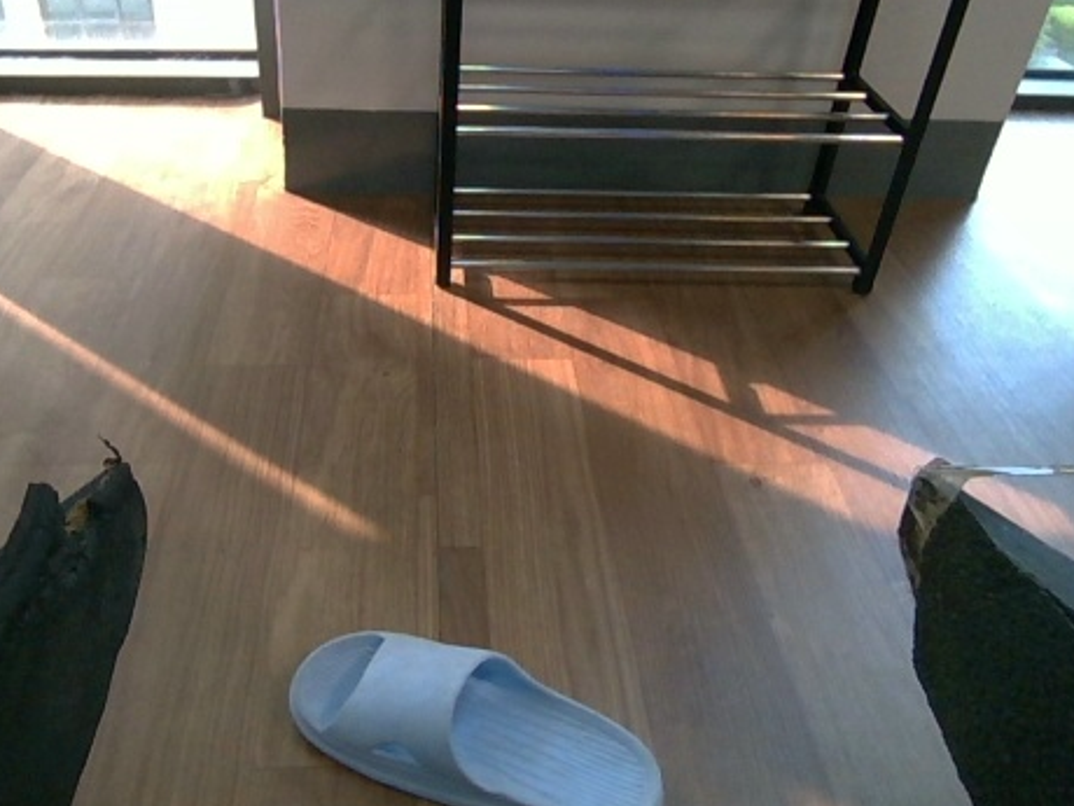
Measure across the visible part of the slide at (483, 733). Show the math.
Physical size ≈ 24.4 cm
Edges: (297, 670), (664, 795)
Apparent size = sqrt((664 - 297)^2 + (795 - 670)^2) = 388 px
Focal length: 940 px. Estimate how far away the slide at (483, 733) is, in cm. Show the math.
Distance = focal length * physical size / apparent size = 940 * 24.4 / 388 = 59.1 cm
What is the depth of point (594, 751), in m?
0.568
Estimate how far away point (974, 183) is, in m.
1.286
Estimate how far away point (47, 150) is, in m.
1.334
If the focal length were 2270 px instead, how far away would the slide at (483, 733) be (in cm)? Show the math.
Distance = focal length * physical size / apparent size = 2270 * 24.4 / 388 = 142.8 cm
